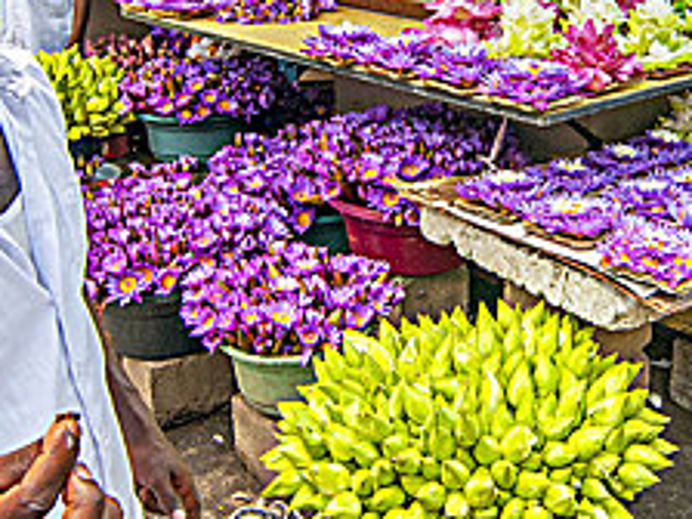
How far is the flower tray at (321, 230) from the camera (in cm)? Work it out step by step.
Endpoints: (299, 238), (348, 238)
True span: about 20.8 cm
Span in pixels = 348 - 299 = 49 px
Focal length: about 950 px
Depth = focal length * true span / span in pixels = 950 * 20.8 / 49 = 403.3 cm
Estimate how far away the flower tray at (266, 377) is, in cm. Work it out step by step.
Endpoints: (221, 352), (312, 364)
True span: about 30.5 cm
Span in pixels = sqrt((312 - 221)^2 + (364 - 352)^2) = 92 px
Depth = focal length * true span / span in pixels = 950 * 30.5 / 92 = 314.9 cm
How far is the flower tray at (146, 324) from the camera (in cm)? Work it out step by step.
Endpoints: (114, 350), (199, 340)
True span: about 31.2 cm
Span in pixels = sqrt((199 - 114)^2 + (350 - 340)^2) = 86 px
Depth = focal length * true span / span in pixels = 950 * 31.2 / 86 = 344.7 cm
